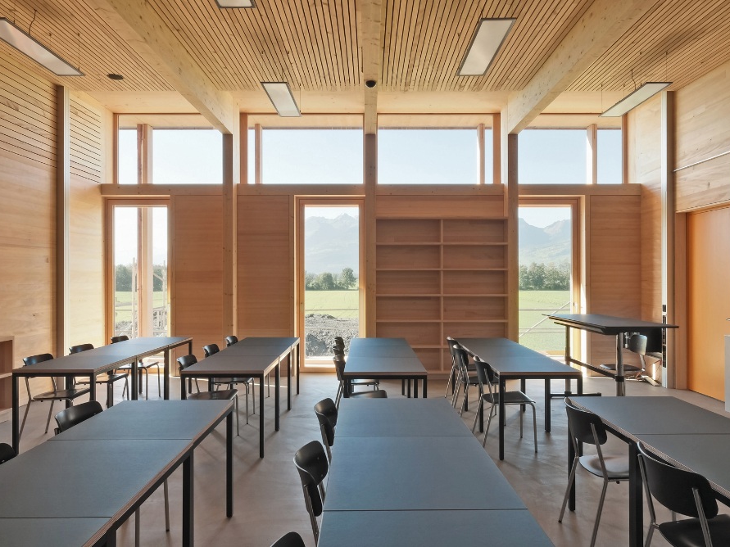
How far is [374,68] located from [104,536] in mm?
5291

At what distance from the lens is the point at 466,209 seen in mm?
7667

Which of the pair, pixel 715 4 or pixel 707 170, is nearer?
pixel 715 4

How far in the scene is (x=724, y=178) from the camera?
5719mm

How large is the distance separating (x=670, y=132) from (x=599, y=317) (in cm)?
333

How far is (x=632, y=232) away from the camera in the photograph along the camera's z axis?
754 cm

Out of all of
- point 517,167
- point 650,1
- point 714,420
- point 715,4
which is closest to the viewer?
point 714,420

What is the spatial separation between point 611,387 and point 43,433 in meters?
7.66

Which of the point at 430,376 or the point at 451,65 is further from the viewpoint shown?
the point at 430,376

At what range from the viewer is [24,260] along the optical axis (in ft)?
19.8

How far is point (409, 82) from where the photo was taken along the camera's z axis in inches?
256

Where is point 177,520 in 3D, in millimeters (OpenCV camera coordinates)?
(-1321, 1742, 3089)

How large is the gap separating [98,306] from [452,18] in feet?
23.3

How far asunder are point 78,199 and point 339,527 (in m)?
7.43

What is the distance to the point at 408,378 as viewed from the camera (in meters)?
4.14

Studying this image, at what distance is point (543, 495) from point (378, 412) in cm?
159

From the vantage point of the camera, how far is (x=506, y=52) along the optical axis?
220 inches

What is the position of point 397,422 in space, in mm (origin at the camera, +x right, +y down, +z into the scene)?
(205, 927, 2697)

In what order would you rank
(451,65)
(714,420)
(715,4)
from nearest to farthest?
(714,420)
(715,4)
(451,65)

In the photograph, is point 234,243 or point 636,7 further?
point 234,243

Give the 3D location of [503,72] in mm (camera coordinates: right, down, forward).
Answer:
(1977, -2866, 6176)

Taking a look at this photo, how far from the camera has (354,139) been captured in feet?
26.5

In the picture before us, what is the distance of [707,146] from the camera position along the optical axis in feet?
19.8
